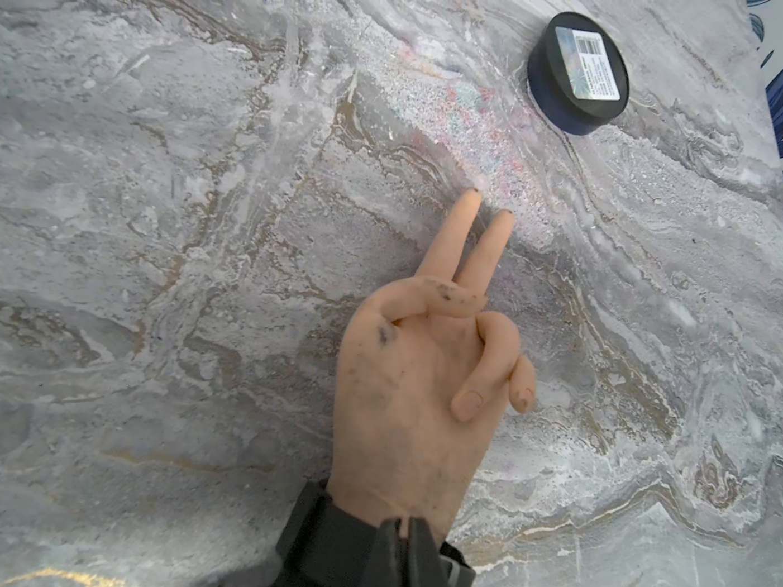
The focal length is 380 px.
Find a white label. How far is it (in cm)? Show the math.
Location: (590, 73)
Opposite edges: (577, 30), (598, 99)
Apparent size = sqrt((598 - 577)^2 + (99 - 30)^2) = 72 px
Real size: about 5.7 cm
Distance from the camera = focal length * real size / apparent size = 380 * 5.7 / 72 = 30.1 cm
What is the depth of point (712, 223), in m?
0.373
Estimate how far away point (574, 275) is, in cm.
28.1
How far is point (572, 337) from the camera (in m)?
0.268
